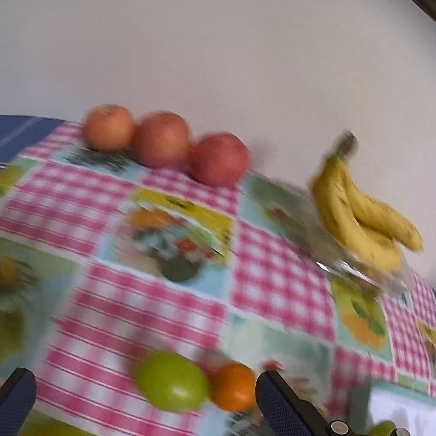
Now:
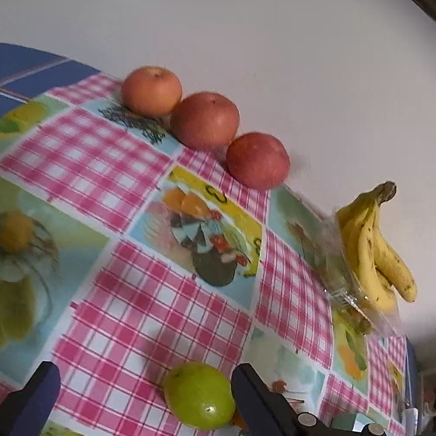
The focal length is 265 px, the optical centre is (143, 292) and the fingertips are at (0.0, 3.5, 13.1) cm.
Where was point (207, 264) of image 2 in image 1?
[172, 266]
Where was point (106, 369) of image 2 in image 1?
[88, 369]
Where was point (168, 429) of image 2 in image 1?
[151, 418]
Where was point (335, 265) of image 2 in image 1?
[319, 235]
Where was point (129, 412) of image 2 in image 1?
[112, 403]
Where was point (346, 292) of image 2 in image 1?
[337, 259]
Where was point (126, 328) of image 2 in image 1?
[102, 333]
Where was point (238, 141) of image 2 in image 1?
[198, 147]
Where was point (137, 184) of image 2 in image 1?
[101, 213]
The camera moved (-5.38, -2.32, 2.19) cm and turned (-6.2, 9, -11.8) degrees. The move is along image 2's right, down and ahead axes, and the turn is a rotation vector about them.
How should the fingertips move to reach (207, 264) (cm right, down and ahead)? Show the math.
In image 1: (172, 266)
Lens distortion: small
With the camera's turn undone = (172, 266) rotated by (6.2, -9, 11.8) degrees = (138, 239)
Shift in x = 138 − 207 = -69 px
Pixels from centre = 138 − 143 = -5 px
Depth = (focal length × move right − pixels from centre × move ahead) / shift = (265 × (-5.38) − (-5) × 2.19) / (-69) = (-1425.7 − (-10.95)) / (-69) = -1414.75 / (-69) = 20.5 cm
Right of the camera = (x − centre x) × depth / focal length = (207 − 143) × 20.5 / 265 = 5.0 cm
Down from the camera = (y − centre y) × depth / focal length = (264 − 292) × 20.5 / 265 = -2.2 cm
From the fingertips = (right, down, depth) − fingertips = (5.0, -2.2, 20.5) − (0.0, 3.5, 13.1) = (5.0, -5.7, 7.4) cm
Is that point where the fingertips would close? no
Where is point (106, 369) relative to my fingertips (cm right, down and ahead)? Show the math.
In image 1: (88, 369)
Lens distortion: small
With the camera's turn undone = (88, 369) rotated by (6.2, -9, 11.8) degrees = (32, 325)
Shift in x = 32 − 106 = -74 px
Pixels from centre = 32 − 143 = -111 px
Depth = (focal length × move right − pixels from centre × move ahead) / shift = (265 × (-5.38) − (-111) × 2.19) / (-74) = (-1425.7 − (-243.09)) / (-74) = -1182.61 / (-74) = 16.0 cm
Right of the camera ≈ -2.3 cm
Down from the camera ≈ 4.9 cm
From the fingertips = (right, down, depth) − fingertips = (-2.3, 4.9, 16.0) − (0.0, 3.5, 13.1) = (-2.3, 1.4, 2.9) cm
Is that point where the fingertips would close? no
